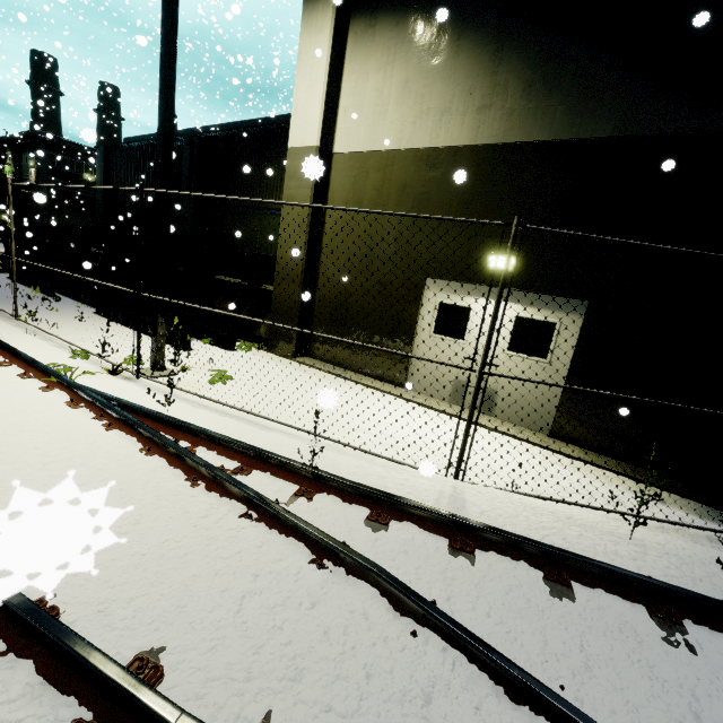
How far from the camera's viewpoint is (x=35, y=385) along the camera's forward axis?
4.96 m

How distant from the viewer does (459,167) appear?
6992 millimetres

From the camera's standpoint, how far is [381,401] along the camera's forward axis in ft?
23.8

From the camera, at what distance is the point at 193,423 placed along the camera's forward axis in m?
4.61

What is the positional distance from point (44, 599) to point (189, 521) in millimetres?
964

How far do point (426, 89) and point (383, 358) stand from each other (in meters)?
5.52

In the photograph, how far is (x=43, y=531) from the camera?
1.18 feet

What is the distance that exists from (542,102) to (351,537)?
289 inches

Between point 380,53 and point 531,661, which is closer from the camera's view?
point 531,661

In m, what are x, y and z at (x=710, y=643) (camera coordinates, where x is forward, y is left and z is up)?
(2.49, -2.40, -1.94)

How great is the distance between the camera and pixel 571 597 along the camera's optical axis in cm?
271

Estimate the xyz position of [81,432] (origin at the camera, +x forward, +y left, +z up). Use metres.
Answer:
(3.97, 3.07, -0.78)

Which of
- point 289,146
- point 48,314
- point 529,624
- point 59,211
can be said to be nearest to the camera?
point 529,624

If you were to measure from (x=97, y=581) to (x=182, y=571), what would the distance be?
481 mm

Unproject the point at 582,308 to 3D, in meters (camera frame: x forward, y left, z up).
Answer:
(6.17, -3.77, 0.90)

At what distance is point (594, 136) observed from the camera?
5773mm

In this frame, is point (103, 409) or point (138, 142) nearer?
point (103, 409)

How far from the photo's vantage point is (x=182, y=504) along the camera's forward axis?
3117 millimetres

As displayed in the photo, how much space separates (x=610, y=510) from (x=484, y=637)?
2940 millimetres

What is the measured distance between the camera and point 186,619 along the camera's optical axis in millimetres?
2129

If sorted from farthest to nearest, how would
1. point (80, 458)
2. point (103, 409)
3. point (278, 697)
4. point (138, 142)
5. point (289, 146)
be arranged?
point (138, 142) → point (289, 146) → point (103, 409) → point (80, 458) → point (278, 697)

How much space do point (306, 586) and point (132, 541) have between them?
1320 millimetres

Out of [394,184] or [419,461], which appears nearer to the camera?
[419,461]
